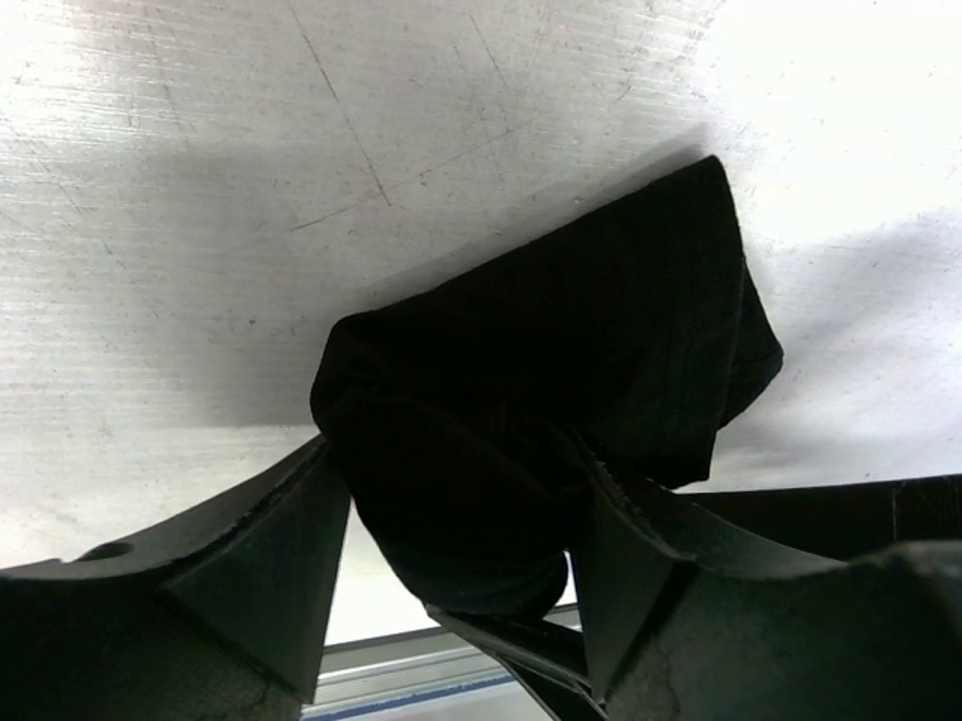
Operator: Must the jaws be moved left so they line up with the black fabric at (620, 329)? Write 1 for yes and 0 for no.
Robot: 0
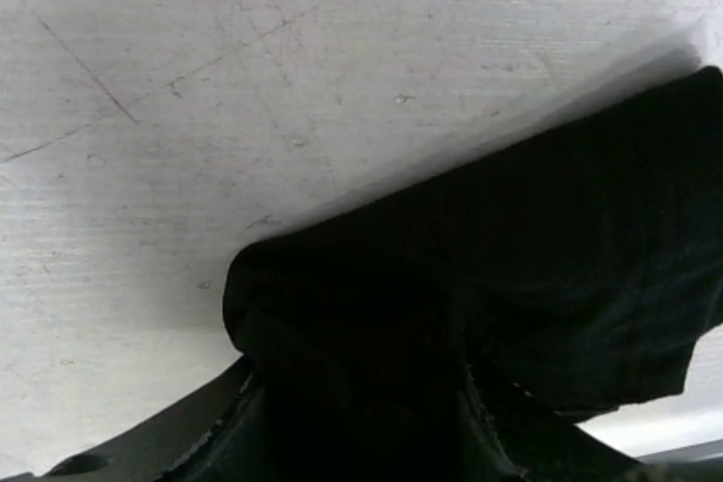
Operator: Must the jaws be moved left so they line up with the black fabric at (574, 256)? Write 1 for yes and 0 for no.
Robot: 0
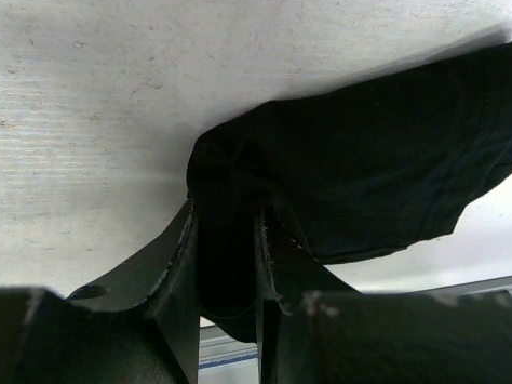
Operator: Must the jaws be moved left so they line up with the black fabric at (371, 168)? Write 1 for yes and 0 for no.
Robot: 0
